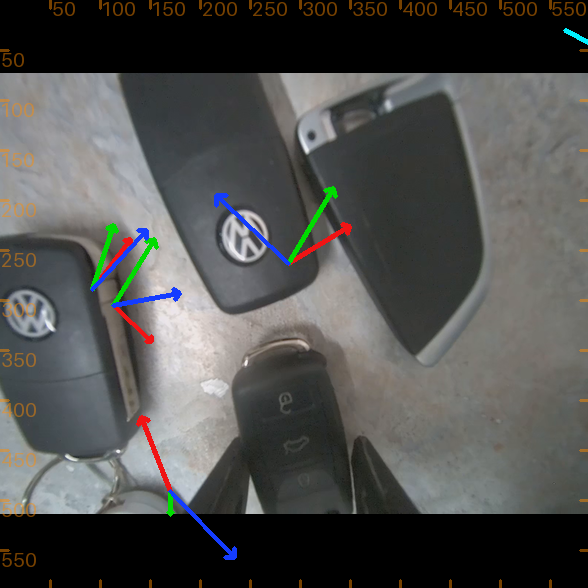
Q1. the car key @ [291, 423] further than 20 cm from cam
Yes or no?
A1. No

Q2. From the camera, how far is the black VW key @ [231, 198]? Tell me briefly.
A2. 7.1 cm.

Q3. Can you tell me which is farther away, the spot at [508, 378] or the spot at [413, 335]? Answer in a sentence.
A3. The spot at [508, 378] is farther.

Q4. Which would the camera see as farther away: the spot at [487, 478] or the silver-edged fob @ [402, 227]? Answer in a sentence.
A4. The spot at [487, 478] is the farther one.

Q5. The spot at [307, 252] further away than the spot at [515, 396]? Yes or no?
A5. No

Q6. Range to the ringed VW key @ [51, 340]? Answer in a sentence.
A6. The depth is 7.5 cm.

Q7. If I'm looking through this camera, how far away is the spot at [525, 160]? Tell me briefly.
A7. About 8.4 cm from the camera.

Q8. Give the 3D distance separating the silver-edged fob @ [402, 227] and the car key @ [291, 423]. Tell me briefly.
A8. About 6.7 cm apart.

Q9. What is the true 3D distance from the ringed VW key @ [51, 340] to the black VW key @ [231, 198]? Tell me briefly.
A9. Estimated: 6.7 cm.

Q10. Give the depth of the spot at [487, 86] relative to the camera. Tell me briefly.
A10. Roughly 8.0 cm from the viewpoint.

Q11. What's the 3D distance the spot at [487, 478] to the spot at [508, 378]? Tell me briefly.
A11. roughly 4.6 cm

